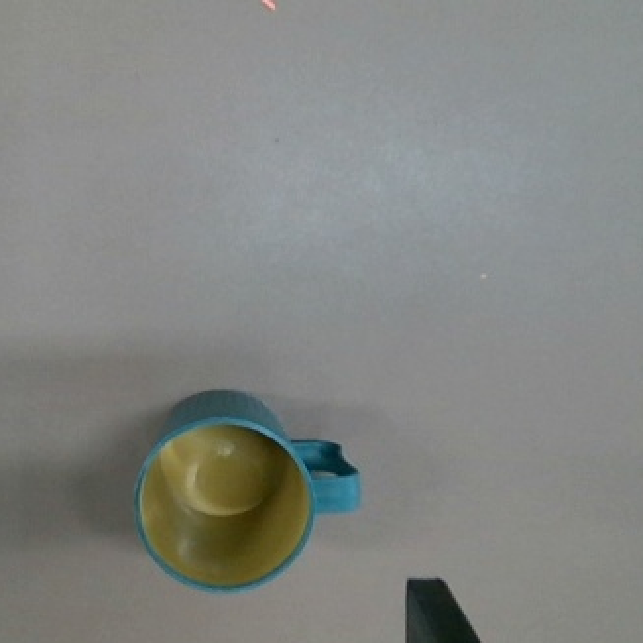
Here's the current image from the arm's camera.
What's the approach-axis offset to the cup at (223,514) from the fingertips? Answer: About 24.0 cm, forward only.
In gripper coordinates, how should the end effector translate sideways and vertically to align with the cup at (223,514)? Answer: It's 0.8 cm to the right and 7.5 cm down.
